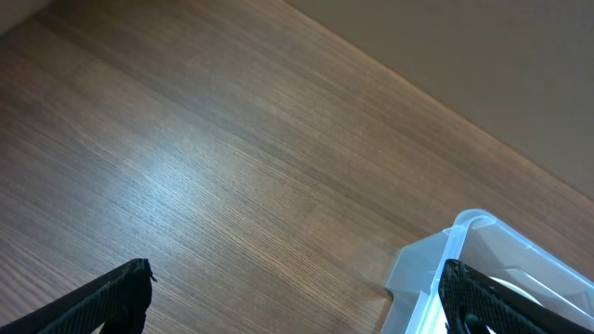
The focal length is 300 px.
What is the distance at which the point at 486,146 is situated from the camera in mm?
492

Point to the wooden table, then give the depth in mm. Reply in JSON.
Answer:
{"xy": [232, 159], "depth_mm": 398}

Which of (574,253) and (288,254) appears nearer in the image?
(288,254)

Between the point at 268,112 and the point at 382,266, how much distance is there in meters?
0.260

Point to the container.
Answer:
(464, 243)

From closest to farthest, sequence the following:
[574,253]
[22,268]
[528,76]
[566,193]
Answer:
[22,268], [528,76], [574,253], [566,193]

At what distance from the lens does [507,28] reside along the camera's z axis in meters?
0.365

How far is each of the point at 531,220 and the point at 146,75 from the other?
60.8cm

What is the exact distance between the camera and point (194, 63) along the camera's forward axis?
0.438 metres

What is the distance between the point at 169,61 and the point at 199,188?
0.197 meters

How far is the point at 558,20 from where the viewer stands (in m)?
0.333

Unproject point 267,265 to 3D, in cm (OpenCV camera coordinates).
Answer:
(-3.7, 11.7, 36.0)

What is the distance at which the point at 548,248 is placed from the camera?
447 millimetres

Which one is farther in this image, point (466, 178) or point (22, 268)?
point (466, 178)

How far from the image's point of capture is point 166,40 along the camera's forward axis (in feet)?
1.453

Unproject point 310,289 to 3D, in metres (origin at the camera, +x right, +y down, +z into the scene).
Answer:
(0.014, 0.146, 0.360)

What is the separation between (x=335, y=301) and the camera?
36.1cm

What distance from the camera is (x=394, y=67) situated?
19.78 inches

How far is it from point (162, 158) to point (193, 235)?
10.6 cm
